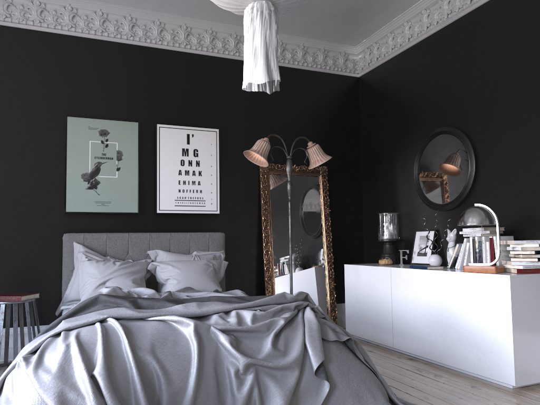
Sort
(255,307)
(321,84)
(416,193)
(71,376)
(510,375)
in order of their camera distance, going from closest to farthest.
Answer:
(71,376)
(255,307)
(510,375)
(416,193)
(321,84)

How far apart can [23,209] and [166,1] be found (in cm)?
278

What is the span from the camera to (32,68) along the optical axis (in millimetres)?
5076

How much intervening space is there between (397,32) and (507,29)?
1.65m

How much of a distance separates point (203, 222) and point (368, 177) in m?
2.39

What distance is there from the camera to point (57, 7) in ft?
17.0

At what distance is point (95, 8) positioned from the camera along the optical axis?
5.29 meters

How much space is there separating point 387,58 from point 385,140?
105 cm

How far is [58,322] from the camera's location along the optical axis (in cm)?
319

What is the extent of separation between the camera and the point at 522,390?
11.8 feet

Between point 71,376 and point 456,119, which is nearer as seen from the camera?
point 71,376

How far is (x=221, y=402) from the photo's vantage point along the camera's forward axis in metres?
2.74

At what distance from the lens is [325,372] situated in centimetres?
294

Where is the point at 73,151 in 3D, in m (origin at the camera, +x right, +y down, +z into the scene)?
(-2.16, -0.67, 5.13)

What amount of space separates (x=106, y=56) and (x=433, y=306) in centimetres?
446

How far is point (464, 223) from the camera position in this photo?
3965 millimetres

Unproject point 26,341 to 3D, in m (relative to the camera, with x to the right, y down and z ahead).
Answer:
(-2.53, 1.35, 4.86)

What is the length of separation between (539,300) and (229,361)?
2551mm

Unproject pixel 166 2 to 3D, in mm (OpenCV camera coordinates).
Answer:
(-1178, -2381, 5314)

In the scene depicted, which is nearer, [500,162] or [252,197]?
[500,162]

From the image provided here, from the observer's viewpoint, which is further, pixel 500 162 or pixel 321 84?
pixel 321 84

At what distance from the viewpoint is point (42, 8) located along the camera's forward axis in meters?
5.10

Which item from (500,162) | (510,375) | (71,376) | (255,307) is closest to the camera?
(71,376)
